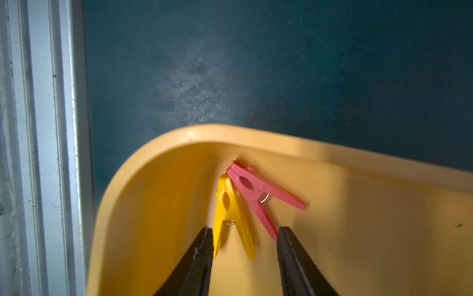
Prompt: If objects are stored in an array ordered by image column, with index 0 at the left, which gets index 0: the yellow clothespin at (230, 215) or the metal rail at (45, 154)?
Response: the metal rail

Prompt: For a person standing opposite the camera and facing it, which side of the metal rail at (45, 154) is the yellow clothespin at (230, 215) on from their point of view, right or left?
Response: left

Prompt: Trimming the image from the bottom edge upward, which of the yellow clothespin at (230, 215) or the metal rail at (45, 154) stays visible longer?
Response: the metal rail

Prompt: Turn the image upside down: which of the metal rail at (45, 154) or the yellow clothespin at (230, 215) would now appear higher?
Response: the yellow clothespin

